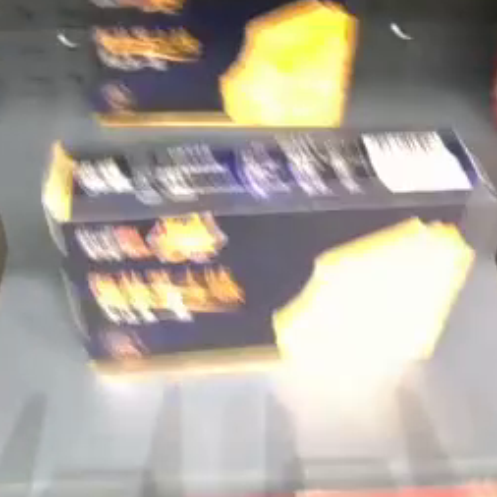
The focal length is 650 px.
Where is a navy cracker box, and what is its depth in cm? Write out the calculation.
Location: (268, 246)
Edge pixels: (61, 258), (472, 243)
Size in the image = √((472 - 61)² + (258 - 243)²) = 411 px
Physical size ≈ 15.7 cm
Depth = focal length · physical size / size in the image = 650 · 15.7 / 411 = 24.8 cm
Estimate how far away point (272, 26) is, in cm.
36.7
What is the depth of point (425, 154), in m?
0.25
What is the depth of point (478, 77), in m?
0.44
